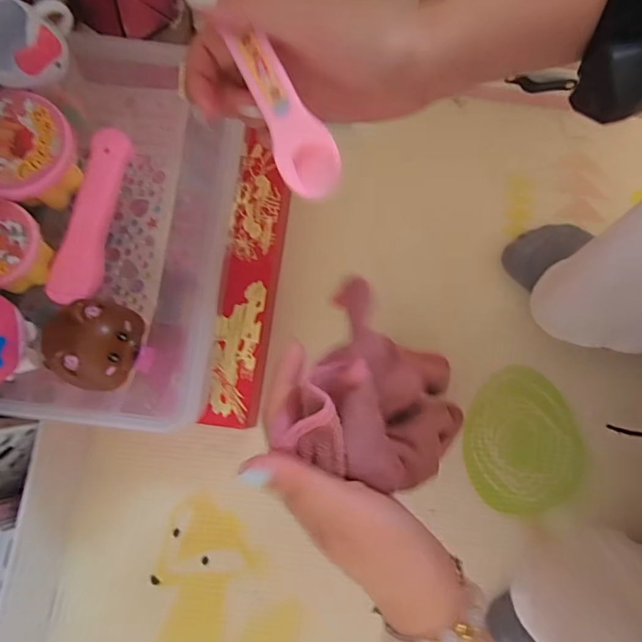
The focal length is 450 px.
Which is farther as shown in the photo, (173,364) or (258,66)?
(173,364)

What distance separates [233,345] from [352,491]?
0.20 m

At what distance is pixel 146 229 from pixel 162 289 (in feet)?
0.17

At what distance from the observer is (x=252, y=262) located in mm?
383

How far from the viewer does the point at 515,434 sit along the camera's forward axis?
434 millimetres

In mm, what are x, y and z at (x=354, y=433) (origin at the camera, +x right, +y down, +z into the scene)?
(16, 54, 219)

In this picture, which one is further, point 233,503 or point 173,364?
point 233,503

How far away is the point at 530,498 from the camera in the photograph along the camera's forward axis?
423mm

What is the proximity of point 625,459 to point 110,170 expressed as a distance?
503 mm

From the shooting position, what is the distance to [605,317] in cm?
36.5

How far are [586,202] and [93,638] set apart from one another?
24.51 inches

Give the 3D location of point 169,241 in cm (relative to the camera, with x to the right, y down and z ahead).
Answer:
(-12.2, -6.4, 36.7)

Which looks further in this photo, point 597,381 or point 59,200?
point 597,381

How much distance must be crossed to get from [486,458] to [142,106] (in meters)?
0.44

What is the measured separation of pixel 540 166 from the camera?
1.593 ft

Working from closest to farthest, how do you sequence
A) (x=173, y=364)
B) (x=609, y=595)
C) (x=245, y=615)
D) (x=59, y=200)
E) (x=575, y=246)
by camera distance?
1. (x=609, y=595)
2. (x=59, y=200)
3. (x=173, y=364)
4. (x=245, y=615)
5. (x=575, y=246)

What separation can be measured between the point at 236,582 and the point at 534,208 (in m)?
0.47

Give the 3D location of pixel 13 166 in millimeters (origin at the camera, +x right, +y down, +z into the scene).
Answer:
(-182, -91, 267)

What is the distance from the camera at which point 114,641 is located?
398 mm

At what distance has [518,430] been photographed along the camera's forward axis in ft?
1.43

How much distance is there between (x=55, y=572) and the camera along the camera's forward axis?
1.267 ft

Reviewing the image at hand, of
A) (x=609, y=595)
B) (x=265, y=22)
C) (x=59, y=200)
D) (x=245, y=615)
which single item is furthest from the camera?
(x=245, y=615)

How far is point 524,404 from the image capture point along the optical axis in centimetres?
43.9
